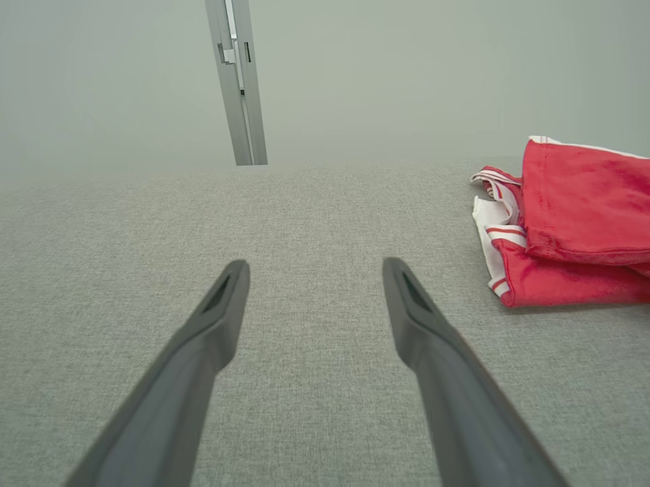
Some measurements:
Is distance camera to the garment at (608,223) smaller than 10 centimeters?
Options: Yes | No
No
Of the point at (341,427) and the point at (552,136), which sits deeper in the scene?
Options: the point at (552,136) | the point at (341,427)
the point at (552,136)
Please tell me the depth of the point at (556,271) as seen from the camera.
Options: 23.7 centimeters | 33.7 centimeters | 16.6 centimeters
23.7 centimeters
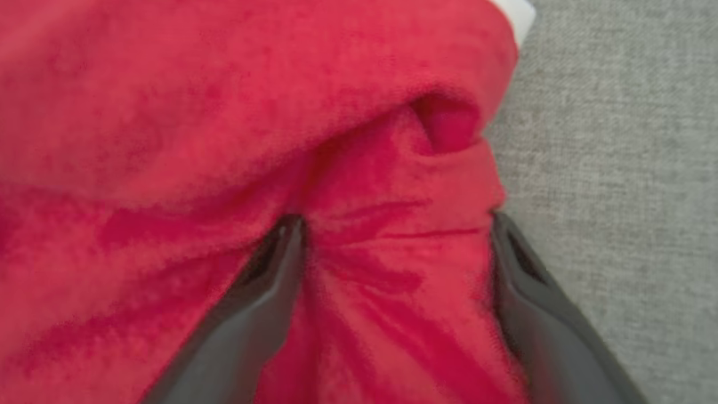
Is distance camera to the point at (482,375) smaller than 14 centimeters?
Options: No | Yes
Yes
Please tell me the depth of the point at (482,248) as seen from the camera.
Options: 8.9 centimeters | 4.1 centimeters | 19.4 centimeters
8.9 centimeters
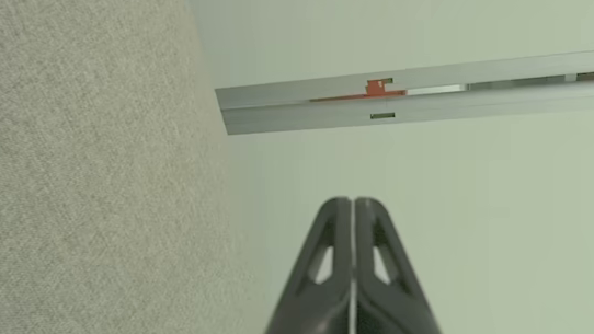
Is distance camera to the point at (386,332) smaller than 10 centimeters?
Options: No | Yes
Yes
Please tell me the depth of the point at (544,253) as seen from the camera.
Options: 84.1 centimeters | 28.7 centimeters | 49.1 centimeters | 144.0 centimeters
84.1 centimeters
